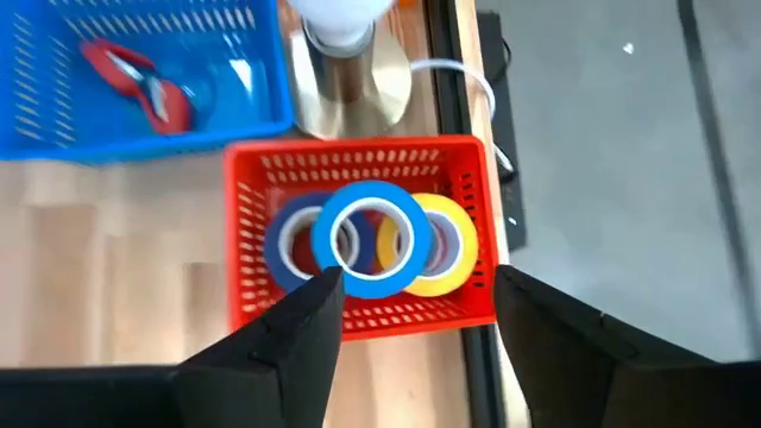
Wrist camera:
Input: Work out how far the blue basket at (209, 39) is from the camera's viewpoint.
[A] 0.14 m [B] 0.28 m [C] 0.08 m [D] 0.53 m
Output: B
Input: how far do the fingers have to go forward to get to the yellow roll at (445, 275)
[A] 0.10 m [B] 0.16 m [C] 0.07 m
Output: A
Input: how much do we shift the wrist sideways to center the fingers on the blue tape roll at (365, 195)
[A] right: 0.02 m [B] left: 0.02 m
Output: B
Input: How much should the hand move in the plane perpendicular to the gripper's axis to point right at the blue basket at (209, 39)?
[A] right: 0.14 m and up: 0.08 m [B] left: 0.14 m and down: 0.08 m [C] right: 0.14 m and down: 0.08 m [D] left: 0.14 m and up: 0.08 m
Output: D
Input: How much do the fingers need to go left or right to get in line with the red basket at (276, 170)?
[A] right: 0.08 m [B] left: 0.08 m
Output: B
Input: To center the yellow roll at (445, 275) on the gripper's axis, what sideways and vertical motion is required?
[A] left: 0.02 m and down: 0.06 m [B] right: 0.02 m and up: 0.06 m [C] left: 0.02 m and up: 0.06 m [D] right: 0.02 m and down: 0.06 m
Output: D
